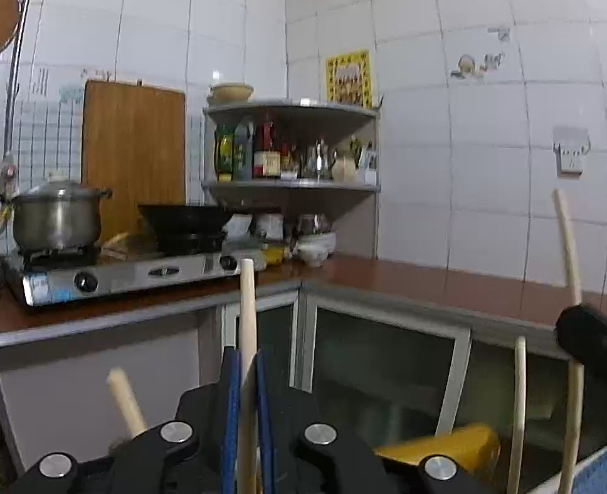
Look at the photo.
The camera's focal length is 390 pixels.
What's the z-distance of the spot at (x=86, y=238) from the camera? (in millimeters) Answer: About 851mm.
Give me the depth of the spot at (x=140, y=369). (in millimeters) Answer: The spot at (x=140, y=369) sits about 879mm away.
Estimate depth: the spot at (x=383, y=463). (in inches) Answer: Approximately 2.8in.
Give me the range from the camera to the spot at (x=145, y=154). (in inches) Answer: Estimated at 52.3in.
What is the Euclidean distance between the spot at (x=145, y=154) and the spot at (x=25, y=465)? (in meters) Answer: They're about 1.117m apart.
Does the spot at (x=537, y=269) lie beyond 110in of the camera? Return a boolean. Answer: false
